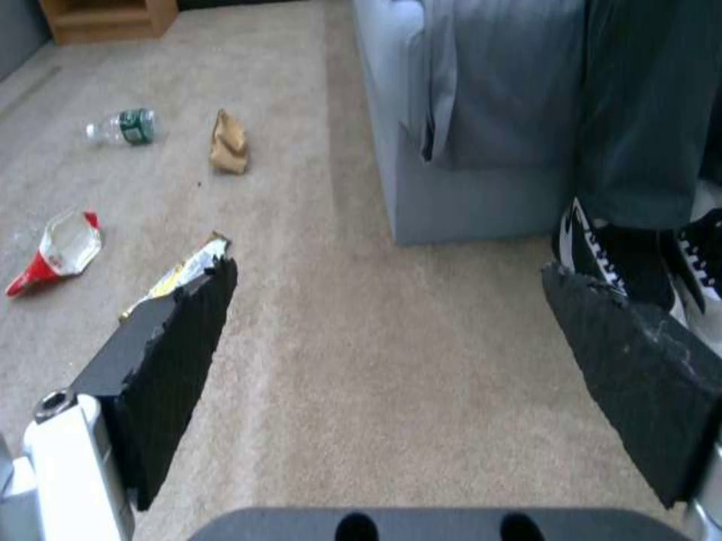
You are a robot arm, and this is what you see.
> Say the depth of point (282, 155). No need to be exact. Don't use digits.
Eighty-nine centimetres.
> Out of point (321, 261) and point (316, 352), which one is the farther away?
Point (321, 261).
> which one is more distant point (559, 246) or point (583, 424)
Point (559, 246).
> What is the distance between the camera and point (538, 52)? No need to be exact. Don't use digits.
Forty-six centimetres.
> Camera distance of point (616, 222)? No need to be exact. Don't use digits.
Forty-eight centimetres.
